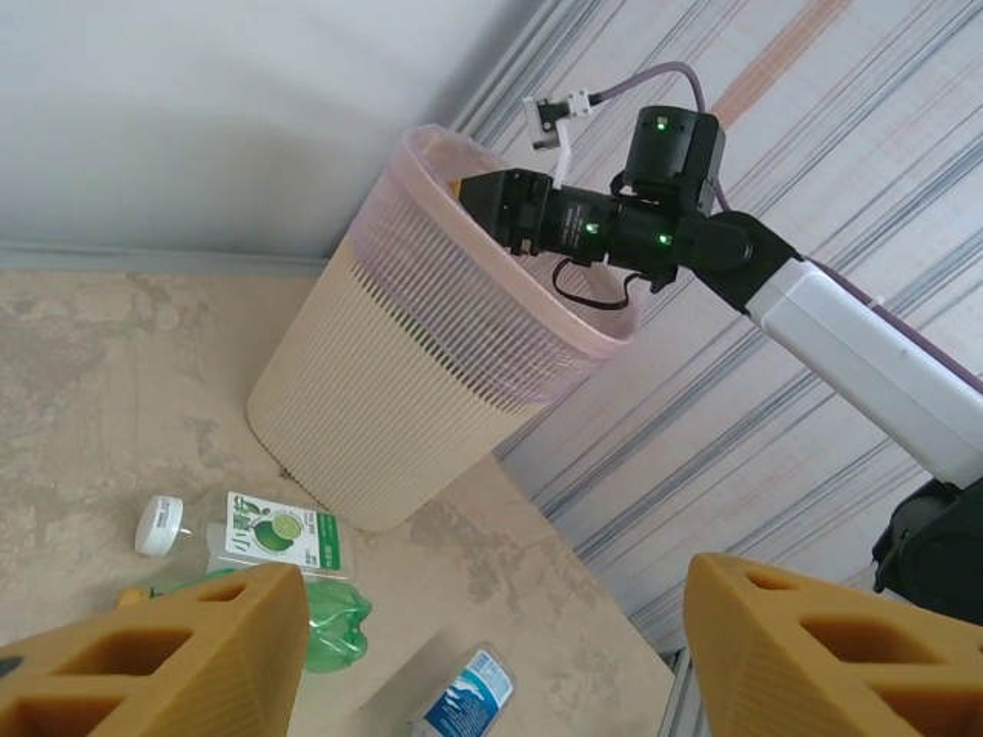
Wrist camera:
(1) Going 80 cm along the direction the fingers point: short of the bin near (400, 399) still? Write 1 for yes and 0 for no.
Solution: 0
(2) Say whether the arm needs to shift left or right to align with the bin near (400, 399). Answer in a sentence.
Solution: To grasp the bin near (400, 399), the jaws have to slide left.
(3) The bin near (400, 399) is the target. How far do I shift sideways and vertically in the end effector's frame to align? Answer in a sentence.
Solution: To line the gripper up with the bin near (400, 399) in its own frame, it should move 7.2 cm to the left and 16.5 cm down.
